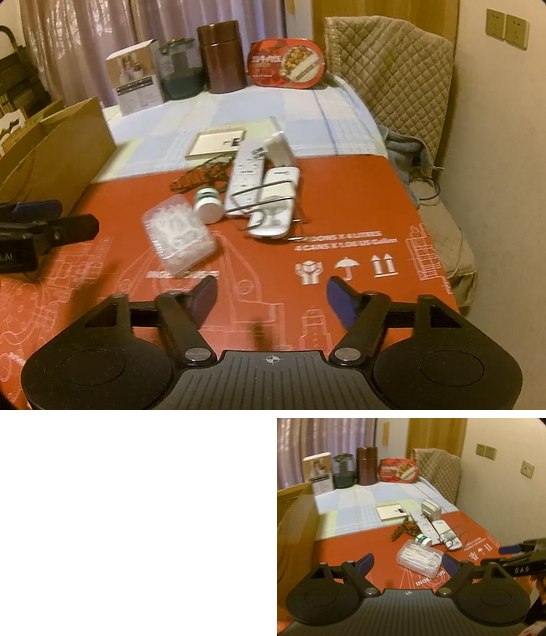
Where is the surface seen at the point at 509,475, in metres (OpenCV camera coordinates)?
(0.648, -0.315, 0.565)

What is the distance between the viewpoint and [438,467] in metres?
0.76

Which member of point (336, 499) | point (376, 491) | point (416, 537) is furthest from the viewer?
point (376, 491)

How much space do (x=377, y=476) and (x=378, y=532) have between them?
0.40 meters

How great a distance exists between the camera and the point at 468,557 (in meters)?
0.28

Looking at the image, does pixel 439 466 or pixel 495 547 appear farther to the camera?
pixel 439 466

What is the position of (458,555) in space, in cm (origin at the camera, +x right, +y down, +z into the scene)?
(12.1, 7.5, 27.9)

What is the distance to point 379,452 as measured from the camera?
1072 mm

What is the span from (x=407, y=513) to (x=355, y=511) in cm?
17.5

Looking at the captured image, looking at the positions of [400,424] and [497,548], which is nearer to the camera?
[497,548]

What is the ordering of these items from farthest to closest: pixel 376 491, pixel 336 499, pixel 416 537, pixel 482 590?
pixel 376 491 > pixel 336 499 > pixel 416 537 > pixel 482 590

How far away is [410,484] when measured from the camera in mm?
624

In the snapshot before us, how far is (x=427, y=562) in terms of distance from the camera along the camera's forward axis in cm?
23.1

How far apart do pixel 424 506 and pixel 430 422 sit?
25.23 inches

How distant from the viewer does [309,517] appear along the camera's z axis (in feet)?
0.80

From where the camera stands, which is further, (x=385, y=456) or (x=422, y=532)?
(x=385, y=456)

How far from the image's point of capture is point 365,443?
1.16 m

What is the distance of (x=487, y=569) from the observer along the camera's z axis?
7.5 centimetres

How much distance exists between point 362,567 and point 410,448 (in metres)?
0.75

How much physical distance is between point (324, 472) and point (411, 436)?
1.716 ft

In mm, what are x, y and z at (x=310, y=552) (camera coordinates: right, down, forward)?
(-223, 63, 218)

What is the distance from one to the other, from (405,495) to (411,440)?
405 mm

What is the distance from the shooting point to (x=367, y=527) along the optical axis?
333mm
